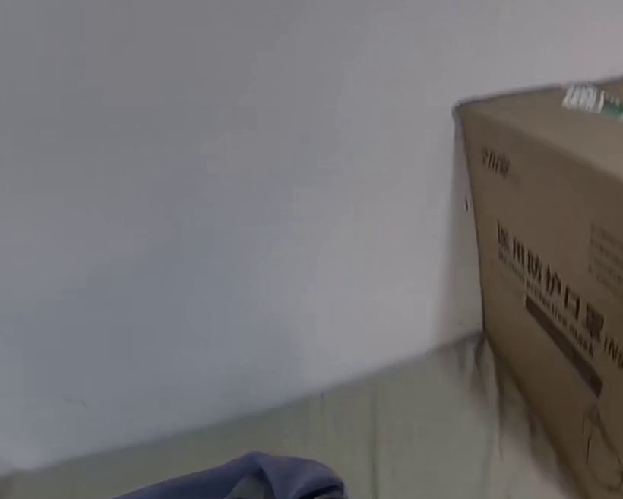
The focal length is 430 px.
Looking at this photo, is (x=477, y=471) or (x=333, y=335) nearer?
(x=477, y=471)

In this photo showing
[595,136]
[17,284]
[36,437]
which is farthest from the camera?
[36,437]

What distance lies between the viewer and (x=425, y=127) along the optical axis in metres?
0.72

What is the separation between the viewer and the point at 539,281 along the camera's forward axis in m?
0.61

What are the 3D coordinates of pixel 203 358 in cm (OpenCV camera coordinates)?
(-22.2, 22.2, 84.7)

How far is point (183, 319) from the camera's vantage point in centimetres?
80.5

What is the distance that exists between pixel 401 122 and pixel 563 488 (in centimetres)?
66.9

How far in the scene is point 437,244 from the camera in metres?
0.83

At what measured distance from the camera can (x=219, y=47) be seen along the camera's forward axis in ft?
2.02

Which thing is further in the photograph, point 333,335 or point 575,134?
point 333,335

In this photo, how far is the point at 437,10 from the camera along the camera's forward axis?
0.63 meters

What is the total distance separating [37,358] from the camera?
2.570 ft

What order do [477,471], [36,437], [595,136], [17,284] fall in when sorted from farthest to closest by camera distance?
[36,437] > [17,284] > [477,471] > [595,136]

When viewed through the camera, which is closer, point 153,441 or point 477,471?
point 477,471

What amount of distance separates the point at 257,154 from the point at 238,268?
0.21 m

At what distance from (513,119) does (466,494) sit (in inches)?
23.62

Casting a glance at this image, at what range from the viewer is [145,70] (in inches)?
23.97

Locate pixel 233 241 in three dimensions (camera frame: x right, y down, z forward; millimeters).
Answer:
(-138, -15, 757)

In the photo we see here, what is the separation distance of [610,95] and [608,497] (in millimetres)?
651

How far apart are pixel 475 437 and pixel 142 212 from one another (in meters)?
0.72

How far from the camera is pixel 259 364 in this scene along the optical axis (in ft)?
2.87

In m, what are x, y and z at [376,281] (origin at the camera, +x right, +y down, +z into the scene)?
(0.128, 0.062, 0.840)

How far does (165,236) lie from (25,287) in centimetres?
31.1
